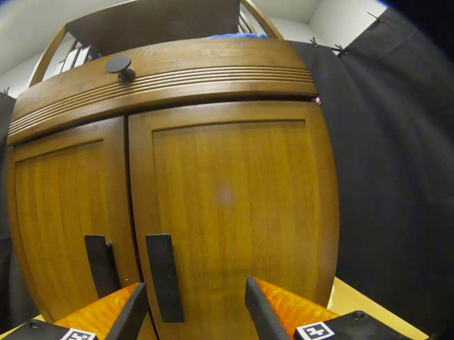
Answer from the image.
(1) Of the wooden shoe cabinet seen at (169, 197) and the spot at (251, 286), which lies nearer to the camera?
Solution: the spot at (251, 286)
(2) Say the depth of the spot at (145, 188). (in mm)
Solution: 244 mm
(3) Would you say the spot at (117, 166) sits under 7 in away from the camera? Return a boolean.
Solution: false
